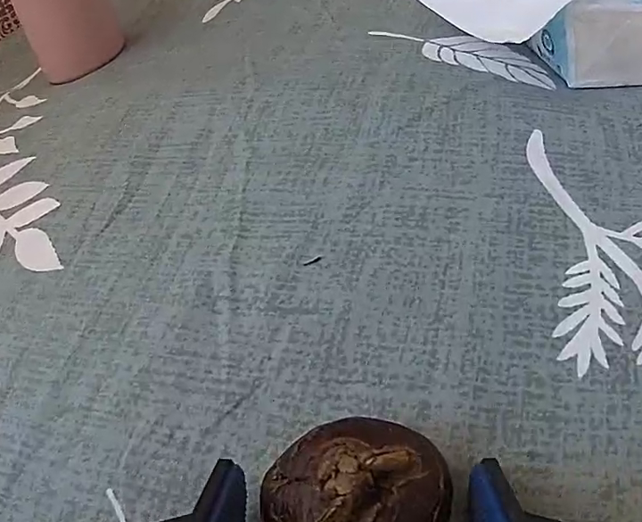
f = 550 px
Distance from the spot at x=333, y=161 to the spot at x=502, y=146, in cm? 6.6 cm
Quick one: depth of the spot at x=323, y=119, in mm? 233 mm
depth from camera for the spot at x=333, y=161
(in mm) 212 mm
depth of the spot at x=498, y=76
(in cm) 23.8 cm
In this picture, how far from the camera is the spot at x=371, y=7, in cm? 32.2 cm
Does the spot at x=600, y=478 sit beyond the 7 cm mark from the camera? yep
